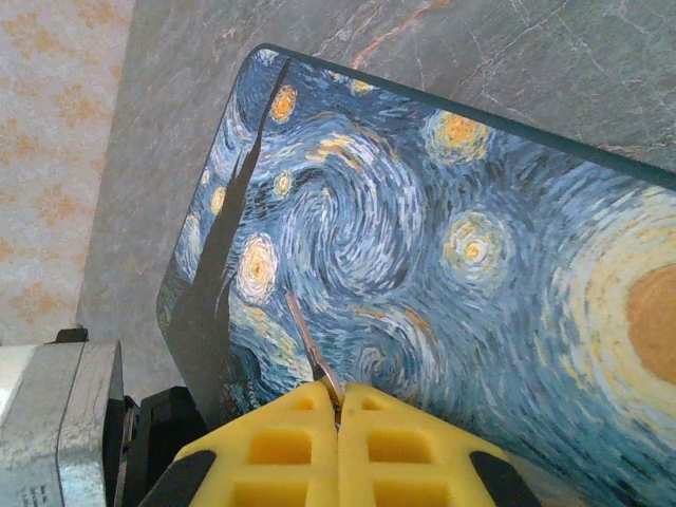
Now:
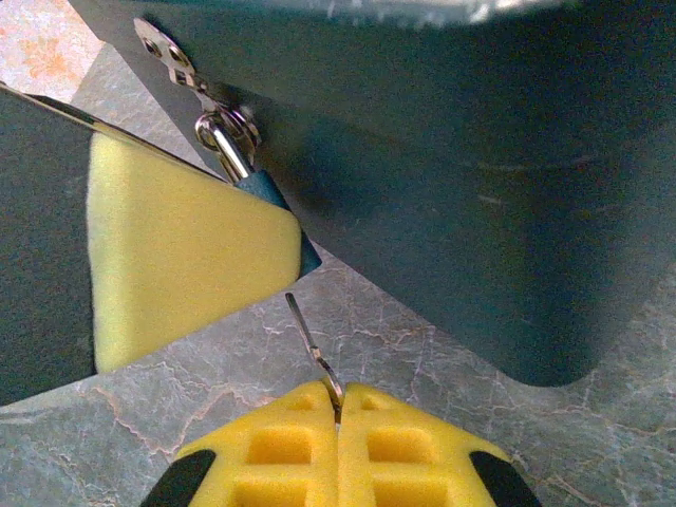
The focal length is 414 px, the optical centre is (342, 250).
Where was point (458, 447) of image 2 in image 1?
on the gripper
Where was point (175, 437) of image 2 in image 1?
out of view
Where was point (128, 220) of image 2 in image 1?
out of view
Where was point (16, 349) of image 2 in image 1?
out of view
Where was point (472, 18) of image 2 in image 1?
out of view
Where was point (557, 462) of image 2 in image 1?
out of view
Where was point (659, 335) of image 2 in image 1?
out of view
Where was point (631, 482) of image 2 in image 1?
out of view
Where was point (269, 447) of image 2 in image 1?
moved
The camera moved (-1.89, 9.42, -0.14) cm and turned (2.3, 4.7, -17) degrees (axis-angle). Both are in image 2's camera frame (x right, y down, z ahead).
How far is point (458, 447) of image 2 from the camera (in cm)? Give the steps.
Same point in image 1: it moves with the camera, so can't triangulate
Estimated depth: about 6.5 cm
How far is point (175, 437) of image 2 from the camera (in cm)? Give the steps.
Same point in image 1: out of view, so can't triangulate
Estimated depth: about 19.3 cm
